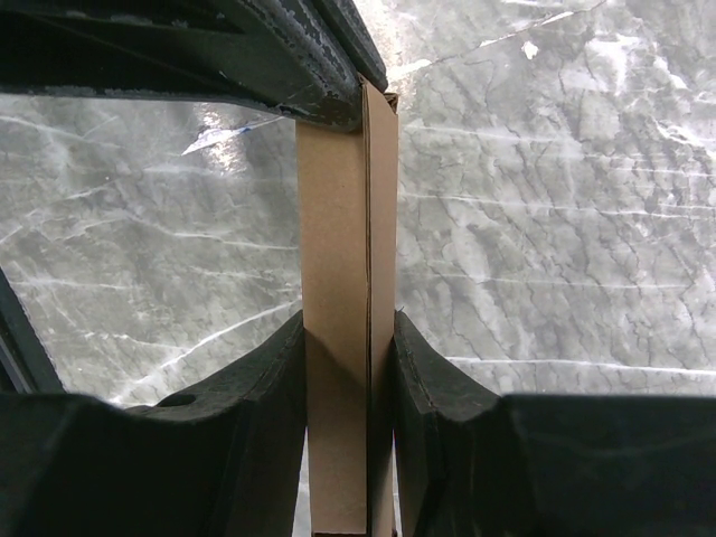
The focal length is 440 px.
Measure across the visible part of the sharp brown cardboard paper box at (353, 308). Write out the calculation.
Actual span: about 2.5 cm
Edge pixels: (303, 308), (393, 308)
Apparent span = 393 - 303 = 90 px
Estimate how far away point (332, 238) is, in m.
0.114
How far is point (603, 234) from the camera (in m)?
0.200
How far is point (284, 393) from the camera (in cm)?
9.7
